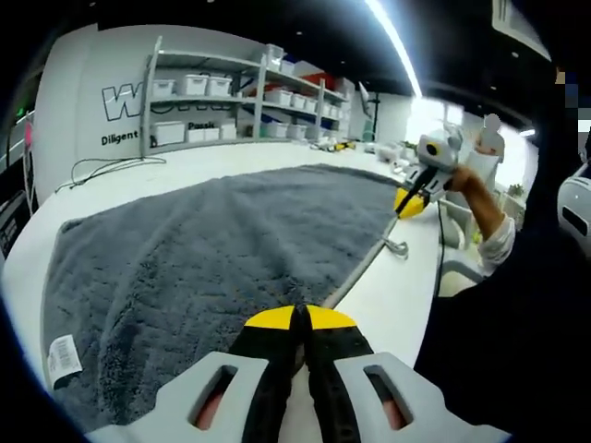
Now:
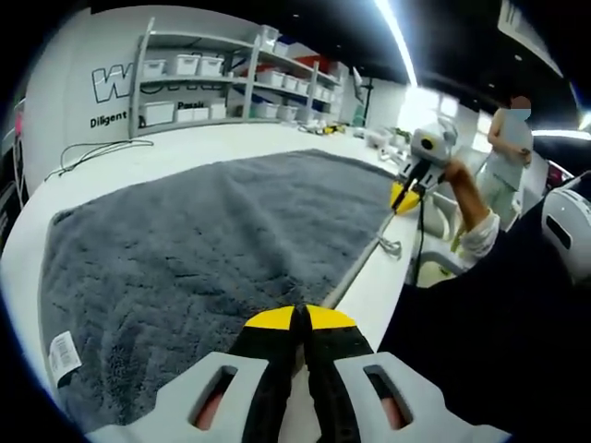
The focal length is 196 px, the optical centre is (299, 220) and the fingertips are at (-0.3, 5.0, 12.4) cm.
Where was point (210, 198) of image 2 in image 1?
[216, 207]
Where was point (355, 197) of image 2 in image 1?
[360, 204]
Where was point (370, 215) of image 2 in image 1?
[376, 219]
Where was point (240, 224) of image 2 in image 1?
[245, 229]
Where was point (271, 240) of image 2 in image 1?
[274, 243]
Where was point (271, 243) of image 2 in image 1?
[274, 246]
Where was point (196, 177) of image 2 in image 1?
[204, 190]
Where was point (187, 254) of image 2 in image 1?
[192, 257]
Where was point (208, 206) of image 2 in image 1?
[214, 214]
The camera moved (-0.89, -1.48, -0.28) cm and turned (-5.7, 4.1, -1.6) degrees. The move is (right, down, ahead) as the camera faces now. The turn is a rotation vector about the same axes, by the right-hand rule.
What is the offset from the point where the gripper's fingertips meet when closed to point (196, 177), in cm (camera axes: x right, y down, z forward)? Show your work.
Same point in image 1: (204, 190)
Lens distortion: too large to triangulate
Depth ~ 28.8 cm
Right of the camera ~ -17.1 cm
Down from the camera ~ -7.0 cm
From the fingertips = (right, down, depth) - fingertips = (-17.1, -7.0, 28.8) - (-0.3, 5.0, 12.4) = (-16.8, -12.0, 16.4) cm
If I closed now, would that point be between the fingertips? no
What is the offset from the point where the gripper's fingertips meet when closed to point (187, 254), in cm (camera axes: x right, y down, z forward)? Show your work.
Same point in image 1: (192, 257)
Lens distortion: large, but it mostly cancels out here
Corrected for the turn = (192, 257) rotated by (5.7, -4.1, 1.6) degrees = (174, 235)
Disparity in y = 235 - 254 = -19 px
Pixels from centre = 235 - 220 = 15 px
Depth = (focal length * move down - pixels from centre * move ahead) / disparity = (196 * (-1.48) - 15 * (-0.28)) / (-19) = (-290.08 - (-4.2)) / (-19) = -285.88 / (-19) = 15.0 cm
Right of the camera ~ -9.7 cm
Down from the camera ~ 3.0 cm
From the fingertips = (right, down, depth) - fingertips = (-9.7, 3.0, 15.0) - (-0.3, 5.0, 12.4) = (-9.4, -2.0, 2.6) cm
If I closed now, would that point be between the fingertips? no
